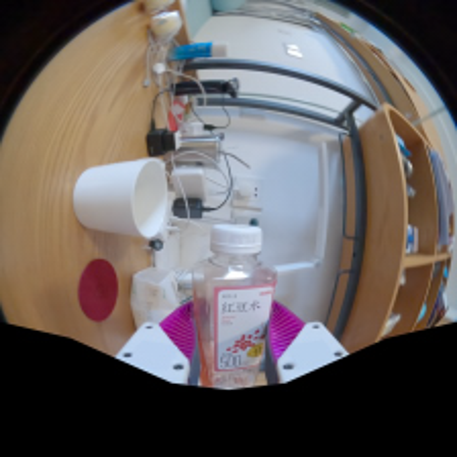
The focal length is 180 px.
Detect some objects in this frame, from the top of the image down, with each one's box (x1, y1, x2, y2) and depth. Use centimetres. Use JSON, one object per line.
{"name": "white power adapter", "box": [180, 122, 206, 137], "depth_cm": 38.5}
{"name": "black power adapter", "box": [147, 129, 180, 157], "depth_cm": 26.9}
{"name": "white plastic cup", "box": [73, 159, 167, 239], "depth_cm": 11.9}
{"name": "white power adapter", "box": [171, 165, 208, 202], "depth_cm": 35.5}
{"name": "black power adapter", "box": [171, 198, 204, 218], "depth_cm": 37.4}
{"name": "dark red round coaster", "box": [78, 259, 118, 322], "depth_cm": 17.3}

